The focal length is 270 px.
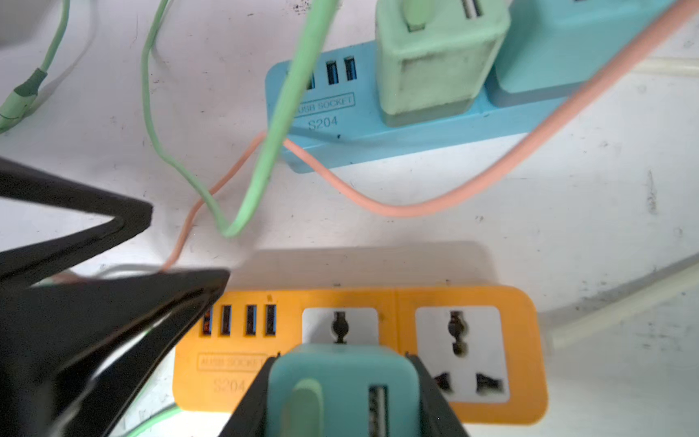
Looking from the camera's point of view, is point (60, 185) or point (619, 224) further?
point (619, 224)

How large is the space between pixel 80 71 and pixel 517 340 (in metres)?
0.318

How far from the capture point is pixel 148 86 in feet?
0.620

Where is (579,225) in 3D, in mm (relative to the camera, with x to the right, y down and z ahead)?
(119, 3, 145)

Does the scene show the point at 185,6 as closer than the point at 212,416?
No

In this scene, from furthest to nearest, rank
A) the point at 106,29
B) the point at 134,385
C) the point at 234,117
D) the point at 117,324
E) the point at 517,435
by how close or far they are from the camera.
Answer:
the point at 106,29 > the point at 234,117 > the point at 517,435 > the point at 134,385 > the point at 117,324

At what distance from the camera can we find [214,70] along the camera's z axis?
18.5cm

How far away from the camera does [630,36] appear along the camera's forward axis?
0.091 meters

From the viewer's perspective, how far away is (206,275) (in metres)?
0.109

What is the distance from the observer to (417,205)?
0.154m

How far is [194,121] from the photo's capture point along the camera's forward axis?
18.0cm

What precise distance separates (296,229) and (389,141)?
0.070m

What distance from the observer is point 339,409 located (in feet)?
0.231

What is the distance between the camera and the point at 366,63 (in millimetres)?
138

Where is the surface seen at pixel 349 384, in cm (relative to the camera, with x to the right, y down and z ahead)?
(0.0, 4.0, 7.1)

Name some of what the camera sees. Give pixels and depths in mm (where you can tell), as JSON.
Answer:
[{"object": "orange power strip", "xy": [461, 298], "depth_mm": 117}, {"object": "blue power strip", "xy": [334, 142], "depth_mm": 134}, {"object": "green cable", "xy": [262, 177]}, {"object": "teal charger", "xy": [344, 400], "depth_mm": 71}]

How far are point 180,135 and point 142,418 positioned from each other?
16.0cm

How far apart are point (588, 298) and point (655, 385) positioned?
4.2 cm
